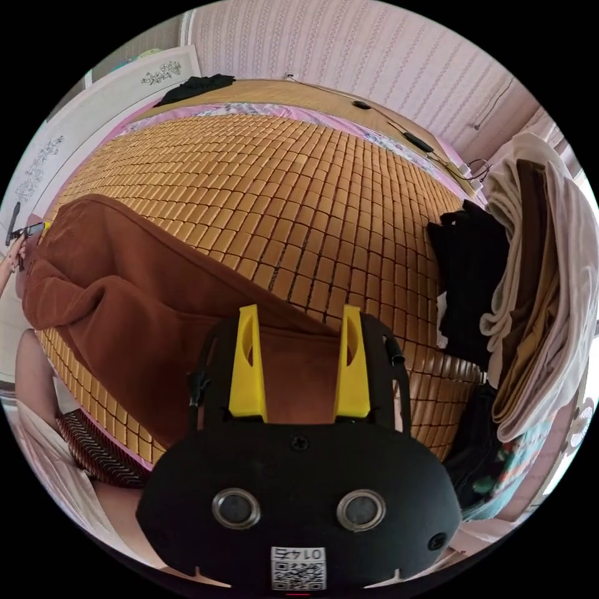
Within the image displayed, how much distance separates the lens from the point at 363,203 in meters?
0.276

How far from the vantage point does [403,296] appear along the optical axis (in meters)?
0.236

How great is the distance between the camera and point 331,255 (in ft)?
0.773

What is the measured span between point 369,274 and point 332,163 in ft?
0.879

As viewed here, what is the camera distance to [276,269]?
0.709ft

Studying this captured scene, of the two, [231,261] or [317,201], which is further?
[317,201]

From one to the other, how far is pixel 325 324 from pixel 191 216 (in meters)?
0.257

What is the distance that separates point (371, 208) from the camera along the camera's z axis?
27.9 cm

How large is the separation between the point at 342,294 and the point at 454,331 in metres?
0.179

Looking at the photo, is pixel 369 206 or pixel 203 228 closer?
pixel 203 228

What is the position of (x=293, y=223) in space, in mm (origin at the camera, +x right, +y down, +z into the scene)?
(-11, -120, 240)

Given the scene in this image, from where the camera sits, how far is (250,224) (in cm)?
22.9

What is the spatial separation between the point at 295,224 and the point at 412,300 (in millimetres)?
211

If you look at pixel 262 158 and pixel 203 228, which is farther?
pixel 262 158

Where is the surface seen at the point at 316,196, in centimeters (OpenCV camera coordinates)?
(2.5, -18.4, 26.1)

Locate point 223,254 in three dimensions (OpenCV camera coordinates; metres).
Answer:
(-0.102, -0.067, 0.212)

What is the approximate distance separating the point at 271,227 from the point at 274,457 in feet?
0.819

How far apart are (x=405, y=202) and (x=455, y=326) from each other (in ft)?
0.906

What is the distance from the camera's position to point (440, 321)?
0.732 feet

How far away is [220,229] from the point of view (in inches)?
8.72

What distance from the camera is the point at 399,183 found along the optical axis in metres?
0.319
